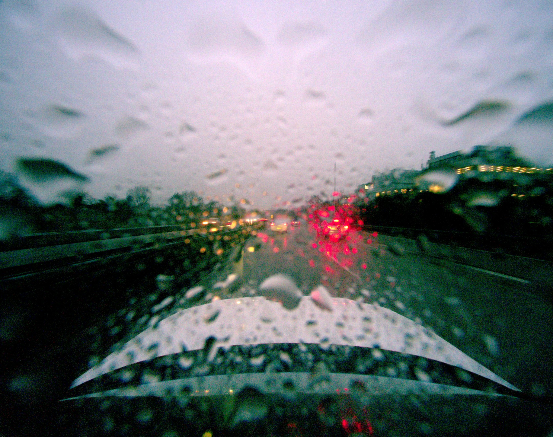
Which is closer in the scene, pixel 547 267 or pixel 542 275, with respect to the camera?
pixel 542 275

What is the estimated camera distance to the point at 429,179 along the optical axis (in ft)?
65.1

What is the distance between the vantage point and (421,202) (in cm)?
2126

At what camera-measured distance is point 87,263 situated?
3524 mm

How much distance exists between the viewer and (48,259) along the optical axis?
3.61m

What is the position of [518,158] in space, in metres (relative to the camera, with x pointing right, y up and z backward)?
(15.02, 3.66, -13.07)

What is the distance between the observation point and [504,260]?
727 cm

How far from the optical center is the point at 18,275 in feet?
9.58

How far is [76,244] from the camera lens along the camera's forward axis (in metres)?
3.52

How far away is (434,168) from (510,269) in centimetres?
7048

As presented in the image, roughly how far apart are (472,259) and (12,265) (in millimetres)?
11590

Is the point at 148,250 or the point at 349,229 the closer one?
the point at 148,250

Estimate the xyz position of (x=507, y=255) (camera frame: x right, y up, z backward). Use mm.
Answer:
(8840, -1472, -8067)

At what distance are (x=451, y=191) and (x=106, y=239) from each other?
24.5 metres

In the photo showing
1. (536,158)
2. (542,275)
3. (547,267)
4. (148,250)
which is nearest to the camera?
(148,250)

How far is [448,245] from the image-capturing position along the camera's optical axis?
10.9 m

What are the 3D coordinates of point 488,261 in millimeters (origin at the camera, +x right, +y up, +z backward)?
(7107, -1476, -7084)

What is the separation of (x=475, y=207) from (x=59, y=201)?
81943 mm

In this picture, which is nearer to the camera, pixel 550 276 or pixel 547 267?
pixel 550 276

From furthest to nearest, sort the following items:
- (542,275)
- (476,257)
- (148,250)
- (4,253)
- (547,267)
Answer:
(476,257), (547,267), (542,275), (148,250), (4,253)

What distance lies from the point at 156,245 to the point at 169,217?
177 ft

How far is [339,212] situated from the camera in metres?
14.3

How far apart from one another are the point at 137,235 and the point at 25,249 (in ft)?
7.23
